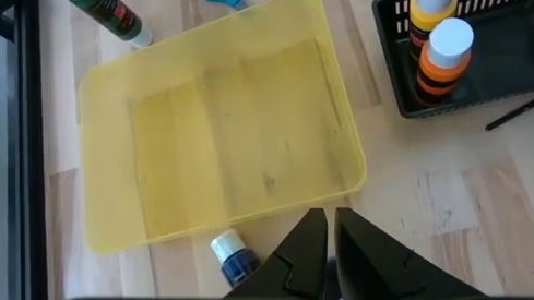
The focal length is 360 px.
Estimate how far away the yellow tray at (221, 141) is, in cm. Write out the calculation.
True size ≈ 26.4 cm
Edges: (83, 156), (343, 86)
Apparent size = √((343 - 83)² + (156 - 86)²) = 269 px
Depth = focal length × true size / apparent size = 360 × 26.4 / 269 = 35.3 cm
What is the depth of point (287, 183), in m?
0.344
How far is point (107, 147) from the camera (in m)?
0.371
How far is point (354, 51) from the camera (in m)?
0.355
